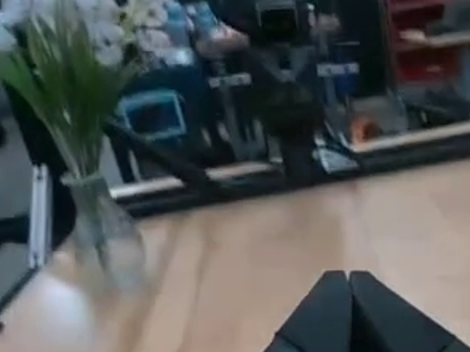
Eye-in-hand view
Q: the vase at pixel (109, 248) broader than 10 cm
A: No.
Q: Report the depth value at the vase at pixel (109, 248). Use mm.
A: 553 mm.
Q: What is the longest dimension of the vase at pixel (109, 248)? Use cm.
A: 12.7 cm.
